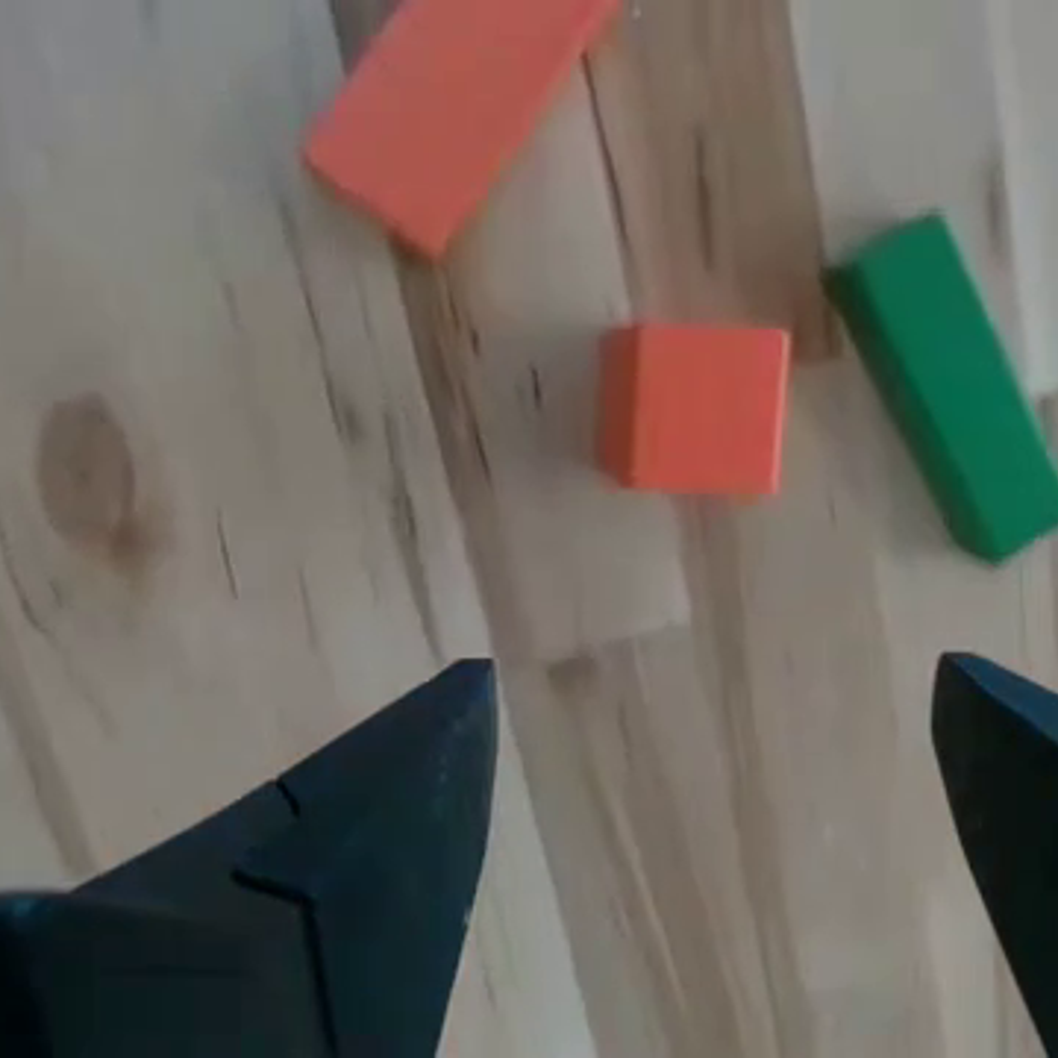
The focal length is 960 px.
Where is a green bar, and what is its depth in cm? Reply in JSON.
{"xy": [950, 383], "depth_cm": 20.2}
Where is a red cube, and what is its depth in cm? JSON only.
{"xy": [695, 407], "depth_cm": 17.4}
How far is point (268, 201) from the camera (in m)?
0.18
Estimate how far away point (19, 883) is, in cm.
19.4
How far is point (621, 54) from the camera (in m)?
0.19
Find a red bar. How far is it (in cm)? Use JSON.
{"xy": [451, 110], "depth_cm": 17.0}
